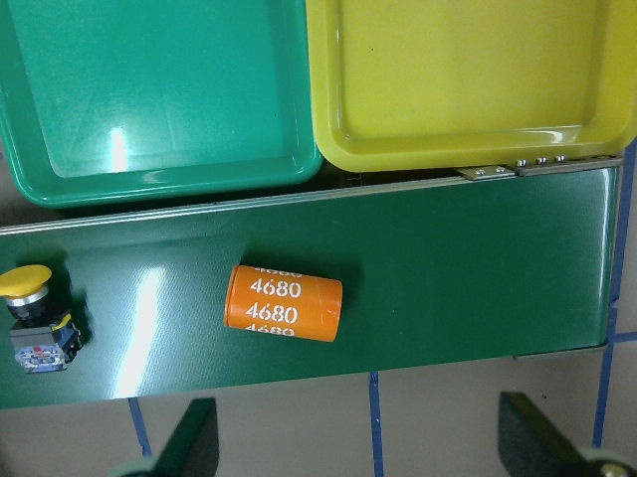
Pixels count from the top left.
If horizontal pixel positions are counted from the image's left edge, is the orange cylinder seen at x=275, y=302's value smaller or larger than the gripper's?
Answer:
smaller
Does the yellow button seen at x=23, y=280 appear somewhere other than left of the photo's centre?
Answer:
no
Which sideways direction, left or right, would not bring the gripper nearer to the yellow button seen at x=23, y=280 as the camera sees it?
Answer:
right
